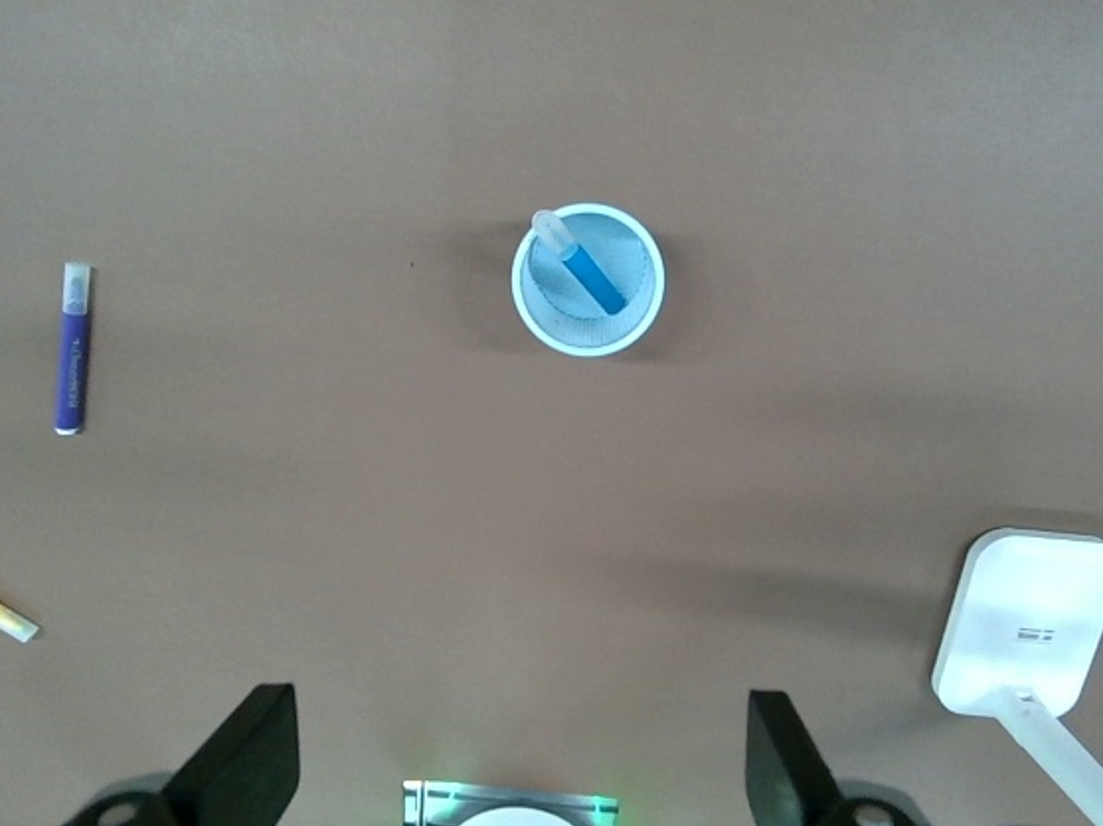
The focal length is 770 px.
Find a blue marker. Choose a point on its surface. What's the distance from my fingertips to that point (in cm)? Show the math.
Where the fingertips would meet: pixel (529, 708), depth ≈ 16.4 cm
Blue marker: pixel (72, 362), depth ≈ 55.9 cm
Forward = object depth - fingertip depth = 55.9 - 16.4 = 39.5 cm
Right of the fingertips ≈ -36.4 cm
Down from the fingertips ≈ -11.0 cm
Distance = √(forward² + right² + down²) = √(39.5² + (-36.4)² + (-11.0)²) = 54.8 cm
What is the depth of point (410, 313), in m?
0.555
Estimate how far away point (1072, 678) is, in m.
0.617
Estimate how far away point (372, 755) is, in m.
0.678
